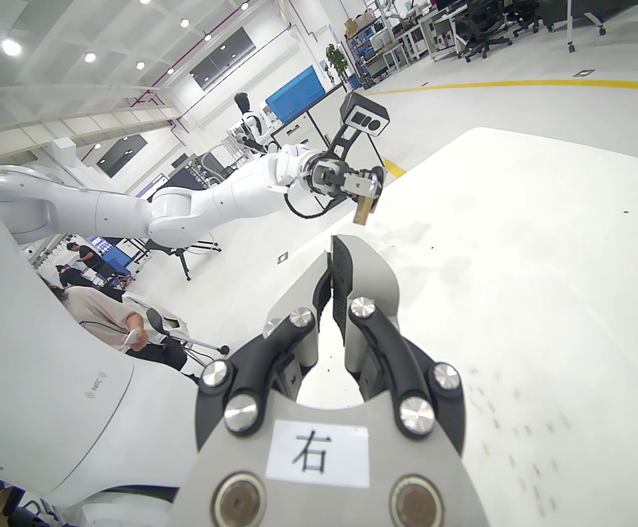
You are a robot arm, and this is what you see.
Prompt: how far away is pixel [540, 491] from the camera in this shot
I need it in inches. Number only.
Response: 6.2

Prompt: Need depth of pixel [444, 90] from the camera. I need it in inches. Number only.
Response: 125.2

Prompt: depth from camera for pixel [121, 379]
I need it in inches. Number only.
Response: 13.4

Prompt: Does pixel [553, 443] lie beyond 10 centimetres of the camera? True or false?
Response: True.

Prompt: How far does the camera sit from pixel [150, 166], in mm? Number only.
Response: 5408

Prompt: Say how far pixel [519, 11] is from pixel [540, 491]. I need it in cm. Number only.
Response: 511.9

